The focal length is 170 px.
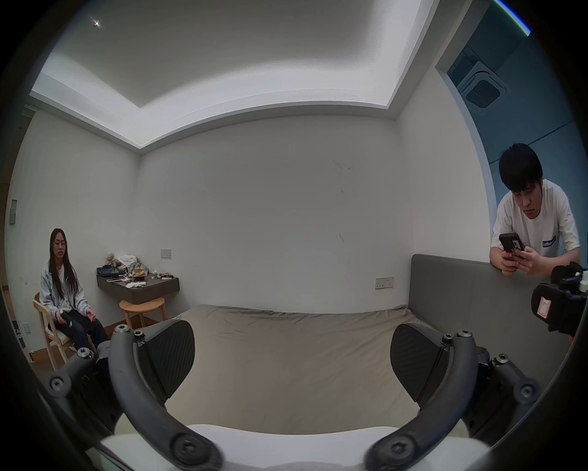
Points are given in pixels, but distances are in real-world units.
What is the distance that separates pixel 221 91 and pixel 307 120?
1129 millimetres

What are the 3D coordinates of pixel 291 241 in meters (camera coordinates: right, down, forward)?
(-0.021, 0.039, 1.443)

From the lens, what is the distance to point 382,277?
1.350 meters

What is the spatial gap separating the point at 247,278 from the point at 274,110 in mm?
1609

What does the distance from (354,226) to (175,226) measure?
1.785 metres

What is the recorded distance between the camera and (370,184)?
1382 mm

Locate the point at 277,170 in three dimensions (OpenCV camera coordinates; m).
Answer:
(-0.150, -0.588, 1.474)

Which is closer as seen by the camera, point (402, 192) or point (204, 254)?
point (402, 192)

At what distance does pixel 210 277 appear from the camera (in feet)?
4.970

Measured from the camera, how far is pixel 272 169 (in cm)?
147.9

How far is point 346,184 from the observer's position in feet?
4.613

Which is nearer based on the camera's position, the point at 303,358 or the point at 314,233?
the point at 303,358

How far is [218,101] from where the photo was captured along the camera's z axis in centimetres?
149.5

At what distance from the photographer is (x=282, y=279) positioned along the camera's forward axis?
1441mm

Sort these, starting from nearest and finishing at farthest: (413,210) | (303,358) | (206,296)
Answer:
(303,358), (413,210), (206,296)

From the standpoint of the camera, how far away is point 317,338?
1.001 m

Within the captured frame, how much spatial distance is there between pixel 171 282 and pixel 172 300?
1.002ft

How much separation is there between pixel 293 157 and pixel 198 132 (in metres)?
1.204

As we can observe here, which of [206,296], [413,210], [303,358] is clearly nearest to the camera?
[303,358]

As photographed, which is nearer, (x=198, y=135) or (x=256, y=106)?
(x=256, y=106)

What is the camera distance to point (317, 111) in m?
1.410

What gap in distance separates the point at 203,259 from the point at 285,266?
2.640 feet

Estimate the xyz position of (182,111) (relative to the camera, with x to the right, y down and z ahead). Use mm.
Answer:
(-1426, -1597, 1543)
